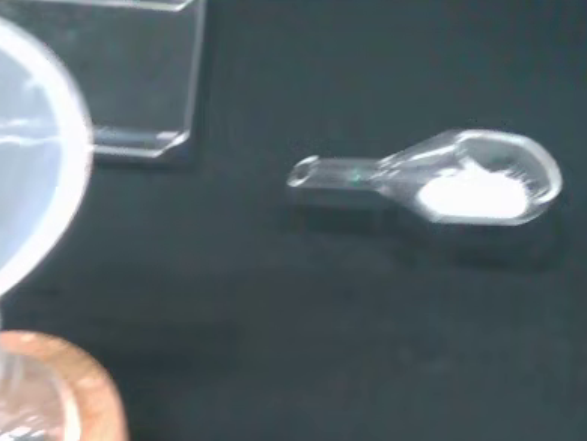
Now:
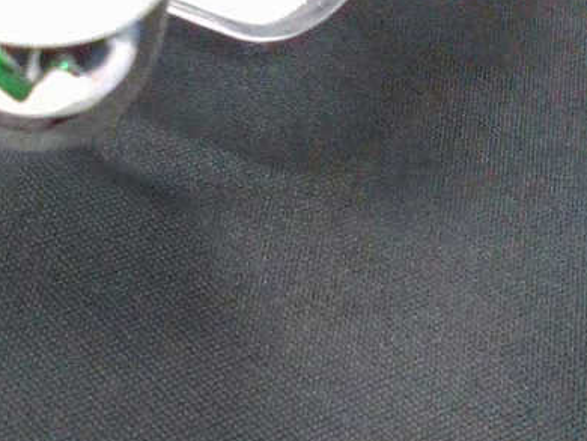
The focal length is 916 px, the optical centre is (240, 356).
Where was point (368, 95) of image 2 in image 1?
[558, 248]
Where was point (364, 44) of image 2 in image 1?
[552, 228]
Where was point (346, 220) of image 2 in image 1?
[563, 297]
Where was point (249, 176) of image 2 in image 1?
[522, 286]
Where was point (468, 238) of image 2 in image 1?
out of view
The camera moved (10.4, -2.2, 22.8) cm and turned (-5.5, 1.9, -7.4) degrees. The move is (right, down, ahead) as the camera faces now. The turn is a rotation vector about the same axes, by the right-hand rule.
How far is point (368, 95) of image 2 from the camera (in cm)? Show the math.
Match in image 1: (558, 248)
Lens distortion: small
Without the rotation = (558, 248) rotated by (5.5, -1.9, 7.4) degrees = (545, 200)
Disparity in x = 545 - 368 = 177 px
Pixels from centre = 545 - 240 = 305 px
Depth = (focal length * move right - pixels from centre * move ahead) / disparity = (916 * 10.4 - 305 * 22.8) / 177 = (9526.4 - 6954) / 177 = 2572.4 / 177 = 14.5 cm
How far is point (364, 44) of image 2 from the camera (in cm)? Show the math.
Match in image 1: (552, 228)
Lens distortion: small
Without the rotation = (552, 228) rotated by (5.5, -1.9, 7.4) degrees = (543, 179)
Disparity in x = 543 - 364 = 179 px
Pixels from centre = 543 - 240 = 303 px
Depth = (focal length * move right - pixels from centre * move ahead) / disparity = (916 * 10.4 - 303 * 22.8) / 179 = (9526.4 - 6908.4) / 179 = 2618 / 179 = 14.6 cm
